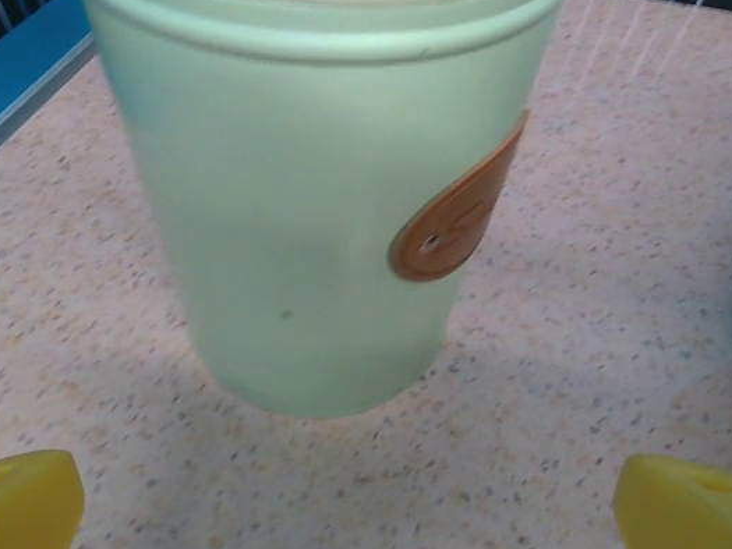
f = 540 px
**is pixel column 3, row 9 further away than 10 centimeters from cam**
Yes

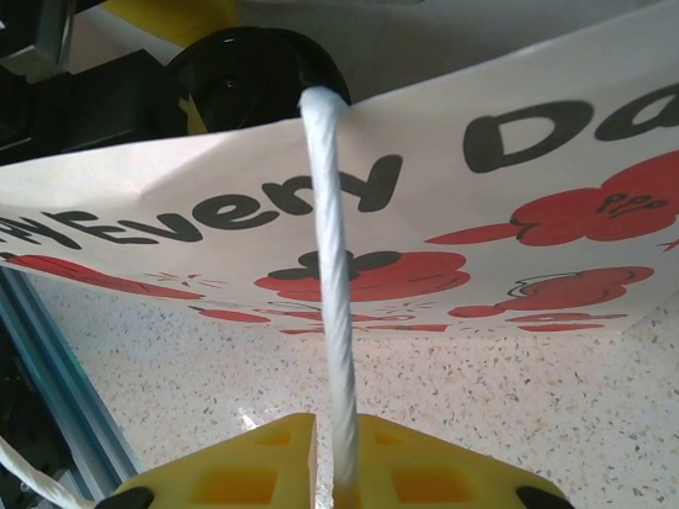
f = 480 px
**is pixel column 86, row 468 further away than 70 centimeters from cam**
No

